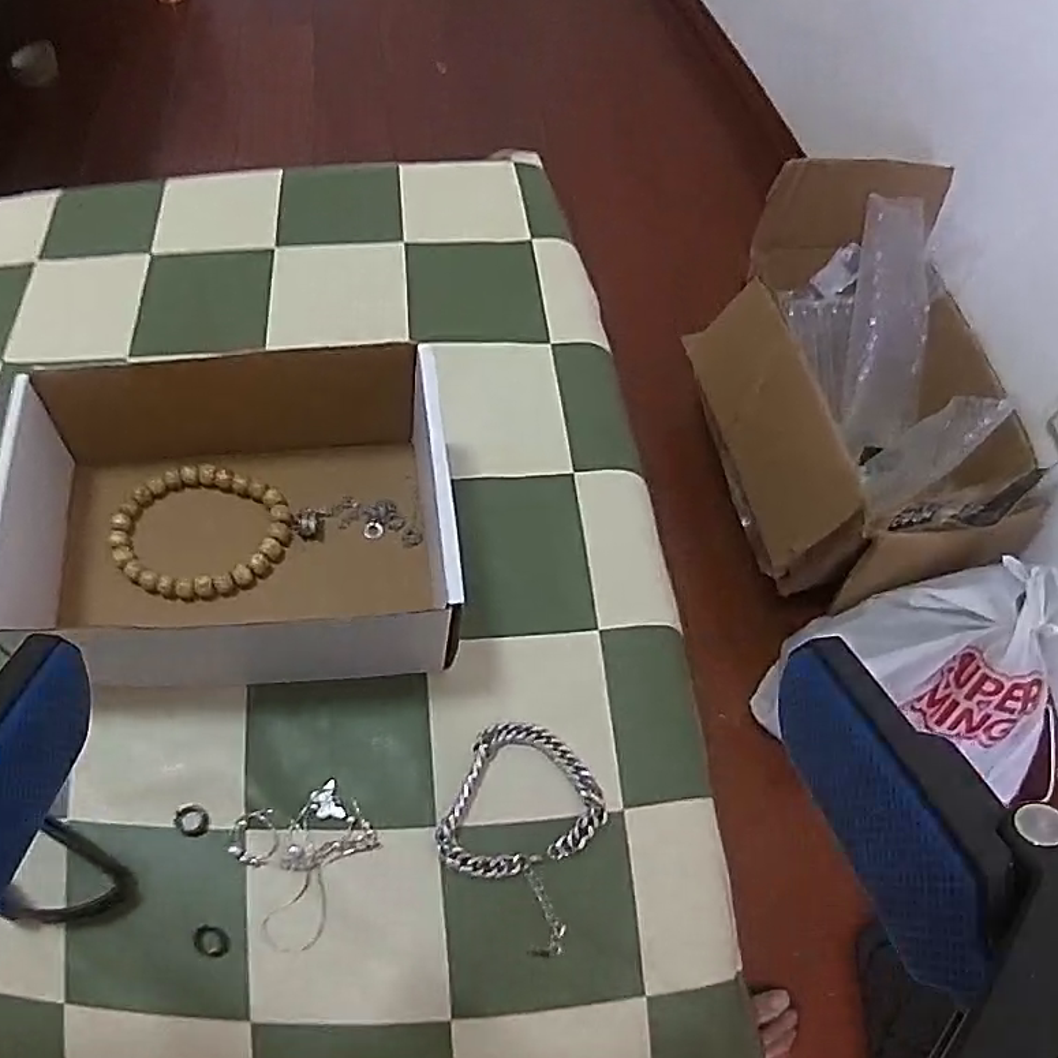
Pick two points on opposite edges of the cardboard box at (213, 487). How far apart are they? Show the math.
Physical size ≈ 13.8 cm
Opposite edges: (206, 358), (226, 683)
Size in the image = √((226 - 206)² + (683 - 358)²) = 326 px
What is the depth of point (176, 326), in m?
0.45
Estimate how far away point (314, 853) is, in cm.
29.7
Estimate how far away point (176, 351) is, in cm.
44.4
